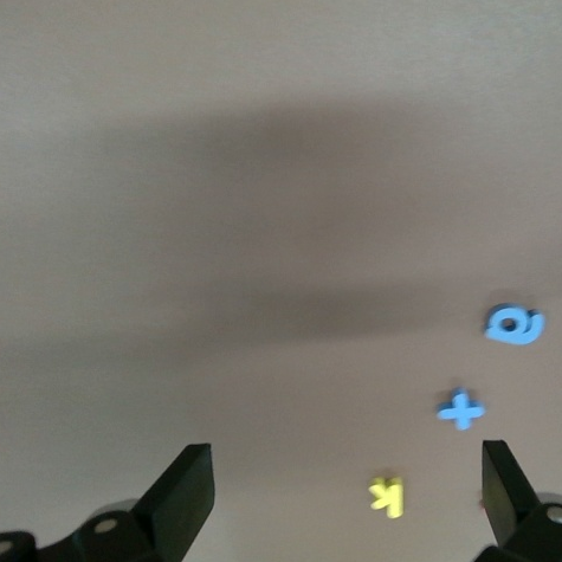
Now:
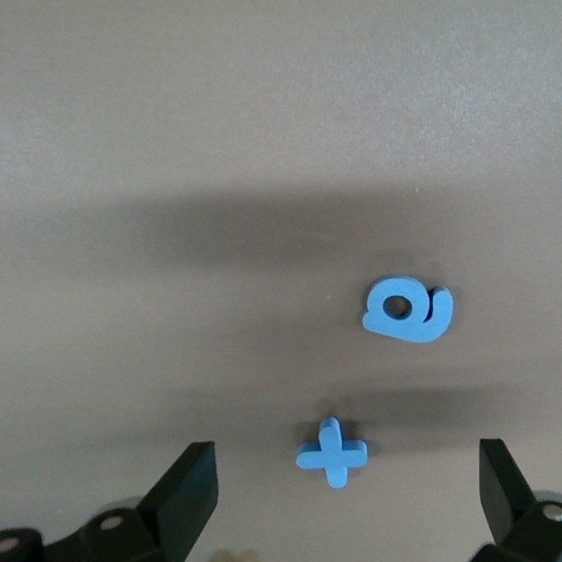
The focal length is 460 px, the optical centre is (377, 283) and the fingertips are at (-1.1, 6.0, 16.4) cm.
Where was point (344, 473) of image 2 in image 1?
[468, 421]
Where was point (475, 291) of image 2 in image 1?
[557, 312]
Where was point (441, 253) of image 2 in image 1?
[534, 290]
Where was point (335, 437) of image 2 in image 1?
[463, 399]
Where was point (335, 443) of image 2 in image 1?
[463, 403]
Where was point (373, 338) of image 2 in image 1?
[491, 342]
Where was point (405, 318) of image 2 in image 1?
[512, 331]
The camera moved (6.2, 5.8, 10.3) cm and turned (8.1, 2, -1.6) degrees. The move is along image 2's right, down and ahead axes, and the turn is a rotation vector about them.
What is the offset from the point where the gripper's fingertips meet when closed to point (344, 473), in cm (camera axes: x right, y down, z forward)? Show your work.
Same point in image 1: (468, 421)
Lens distortion: small
Without the rotation = (468, 421) rotated by (-8.1, -2, 1.6) degrees = (451, 497)
Shift in x = 451 - 344 = 107 px
Pixels from centre = 451 - 377 = 74 px
Depth = (focal length × move right - pixels from centre × move ahead) / shift = (460 × 6.2 - 74 × 10.3) / 107 = (2852 - 762.2) / 107 = 2089.8 / 107 = 19.5 cm
Right of the camera = (x - centre x) × depth / focal length = (344 - 377) × 19.5 / 460 = -1.4 cm
Down from the camera = (y - centre y) × depth / focal length = (473 - 283) × 19.5 / 460 = 8.1 cm
Offset = (right, down, depth) - fingertips = (-1.4, 8.1, 19.5) - (-1.1, 6.0, 16.4) = (-0.3, 2.1, 3.1) cm
Between the fingers? no
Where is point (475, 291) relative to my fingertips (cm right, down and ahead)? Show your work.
Same point in image 1: (557, 312)
Lens distortion: small
Without the rotation = (557, 312) rotated by (-8.1, -2, 1.6) degrees = (540, 382)
Shift in y = 382 - 291 = 91 px
Pixels from centre = 382 - 283 = 99 px
Depth = (focal length × move down - pixels from centre × move ahead) / shift = (460 × 5.8 - 99 × 10.3) / 91 = (2668 - 1019.7) / 91 = 1648.3 / 91 = 18.1 cm
Right of the camera = (x - centre x) × depth / focal length = (475 - 377) × 18.1 / 460 = 3.9 cm
Down from the camera = (y - centre y) × depth / focal length = (291 - 283) × 18.1 / 460 = 0.3 cm
Offset = (right, down, depth) - fingertips = (3.9, 0.3, 18.1) - (-1.1, 6.0, 16.4) = (5.0, -5.7, 1.7) cm
Between the fingers? no
